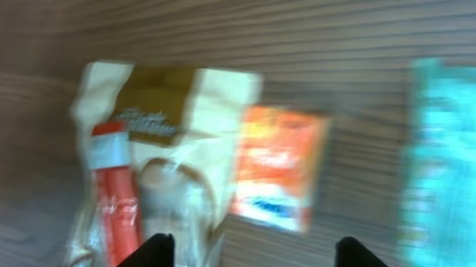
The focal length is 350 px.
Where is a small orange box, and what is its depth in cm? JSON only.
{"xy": [280, 150], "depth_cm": 21.5}
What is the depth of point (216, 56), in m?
0.256
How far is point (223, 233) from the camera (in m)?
0.265
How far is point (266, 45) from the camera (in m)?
0.240
